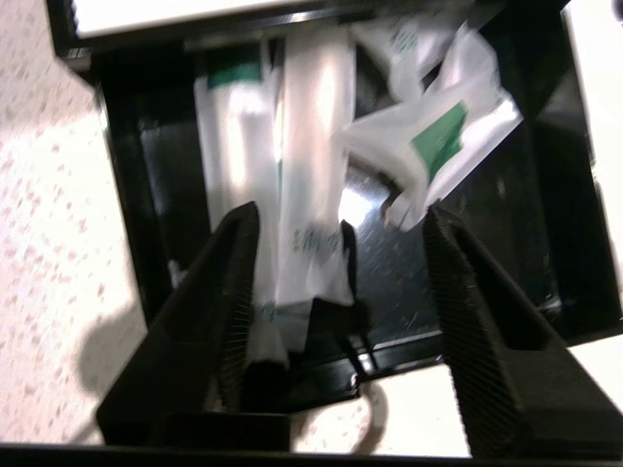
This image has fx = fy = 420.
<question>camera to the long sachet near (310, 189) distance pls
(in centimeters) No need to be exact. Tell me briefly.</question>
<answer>20cm from the camera.</answer>
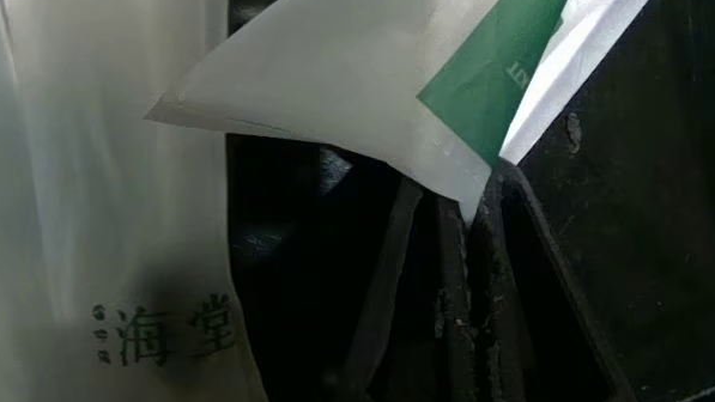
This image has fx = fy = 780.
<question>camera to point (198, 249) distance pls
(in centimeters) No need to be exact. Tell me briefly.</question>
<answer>13cm from the camera.</answer>
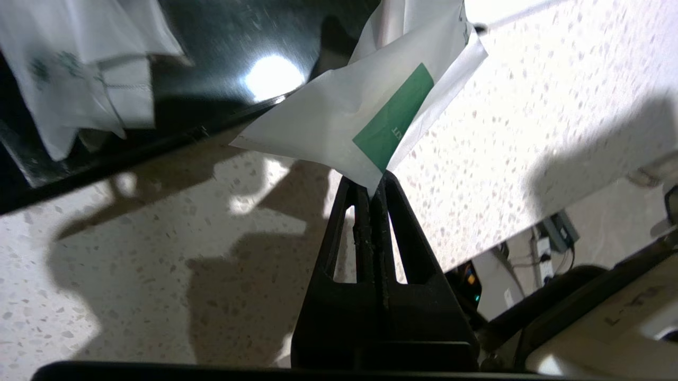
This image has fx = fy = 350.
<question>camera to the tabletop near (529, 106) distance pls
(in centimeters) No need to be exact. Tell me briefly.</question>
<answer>21cm from the camera.</answer>
